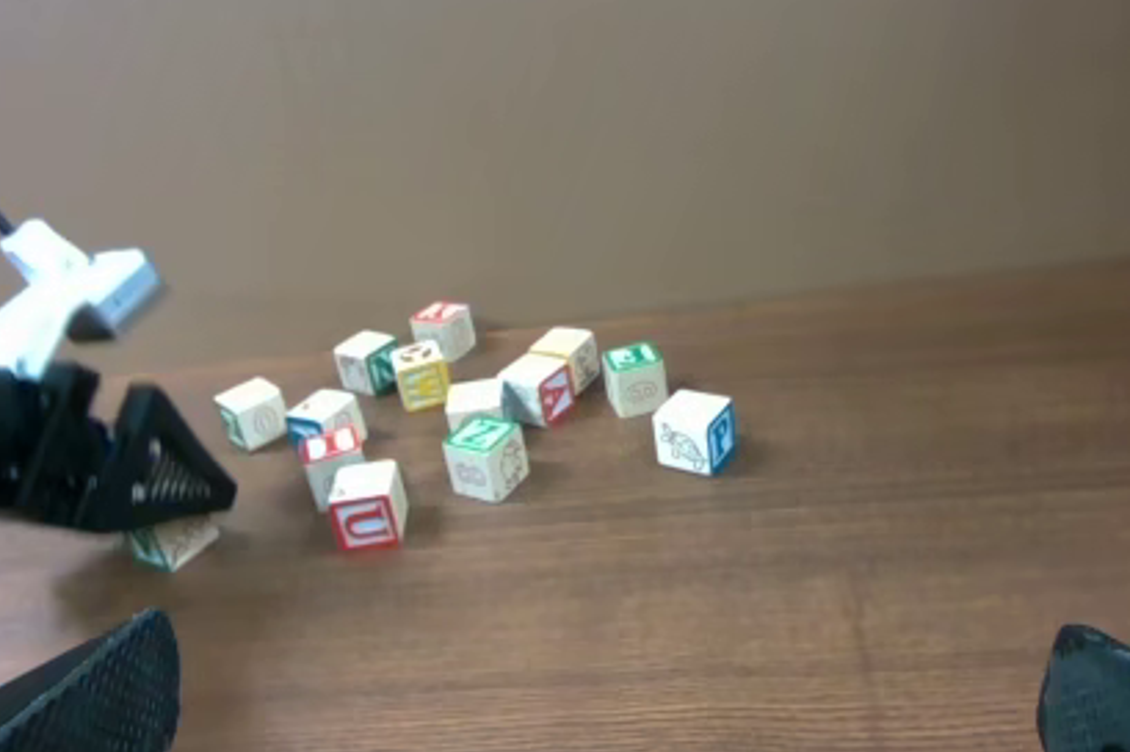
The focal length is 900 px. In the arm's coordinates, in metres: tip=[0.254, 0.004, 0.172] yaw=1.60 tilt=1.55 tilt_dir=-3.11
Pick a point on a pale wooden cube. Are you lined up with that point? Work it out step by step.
Pale wooden cube: at (694, 418)
Going straight down, the gripper lands: below the picture
Gap right in the picture ≈ 0.019 m
Gap up in the picture ≈ 0.313 m
Picture right, in the arm's axes = (cos(yaw), sin(yaw)) = (cos(1.60), sin(1.60)) = (-0.029, 1.000)
Picture up, in the arm's axes = (-sin(yaw), cos(yaw)) = (-1.000, -0.029)
Move = gap right × picture right + gap up × picture up = 0.019 × (-0.029, 1.000) + 0.313 × (-1.000, -0.029) = (-0.314, 0.010) m
Goal = tip + move = (0.254, 0.004) + (-0.314, 0.010) = (-0.060, 0.014) m
Distance to move = √((-0.314)² + 0.010²) = 0.314 m
Lined up (within 0.02 m)? 0.314 ≥ 0.02, so no
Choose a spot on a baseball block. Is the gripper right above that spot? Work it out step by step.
Baseball block: at (487, 449)
Going straight down, the gripper lands: below the picture
Gap right in the picture ≈ -0.084 m
Gap up in the picture ≈ 0.307 m
Picture right, in the arm's axes = (cos(yaw), sin(yaw)) = (cos(1.60), sin(1.60)) = (-0.029, 1.000)
Picture up, in the arm's axes = (-sin(yaw), cos(yaw)) = (-1.000, -0.029)
Move = gap right × picture right + gap up × picture up = -0.084 × (-0.029, 1.000) + 0.307 × (-1.000, -0.029) = (-0.305, -0.093) m
Goal = tip + move = (0.254, 0.004) + (-0.305, -0.093) = (-0.051, -0.089) m
Distance to move = √((-0.305)² + (-0.093)²) = 0.319 m
Lined up (within 0.02 m)? 0.319 ≥ 0.02, so no
